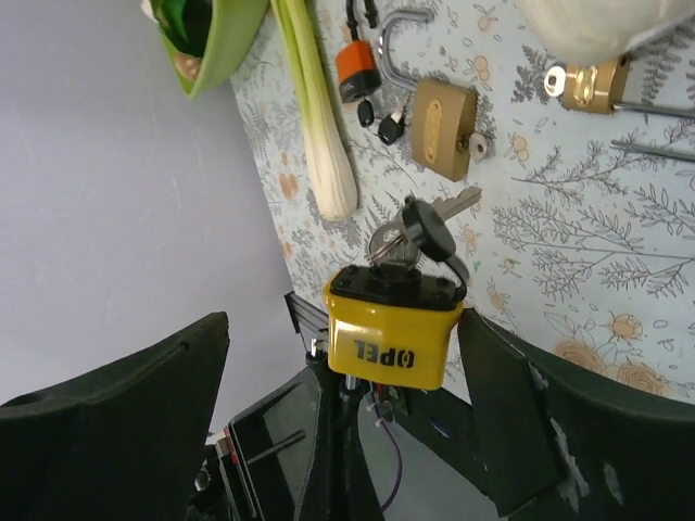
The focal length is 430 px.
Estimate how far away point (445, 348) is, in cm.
14.5
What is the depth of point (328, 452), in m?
0.190
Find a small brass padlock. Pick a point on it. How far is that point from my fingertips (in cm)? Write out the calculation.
Where the fingertips would meet: at (343, 320), depth ≈ 14.9 cm
Small brass padlock: at (442, 124), depth ≈ 31.0 cm
Ahead = object depth − fingertip depth = 31.0 − 14.9 = 16.1 cm
Right of the fingertips ≈ 7.0 cm
Down from the fingertips ≈ -12.2 cm
Total distance = √(ahead² + right² + down²) = √(16.1² + 7.0² + (-12.2)²) = 21.4 cm
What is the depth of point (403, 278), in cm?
14.3
